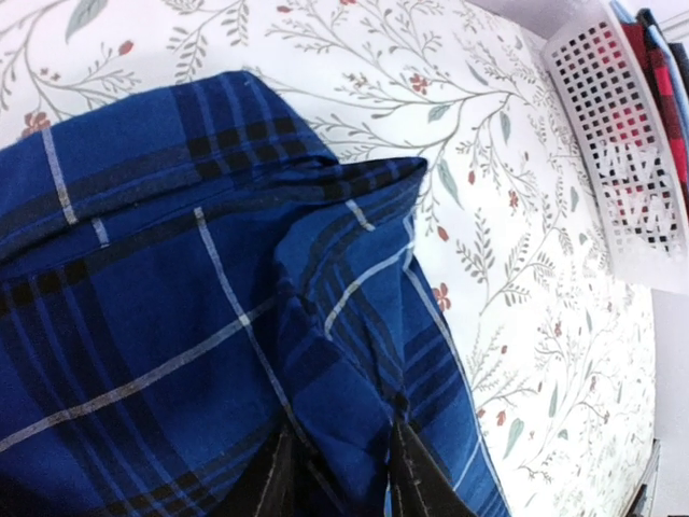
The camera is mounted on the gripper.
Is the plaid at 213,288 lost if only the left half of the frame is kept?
No.

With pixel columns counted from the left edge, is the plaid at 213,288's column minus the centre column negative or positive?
Negative.

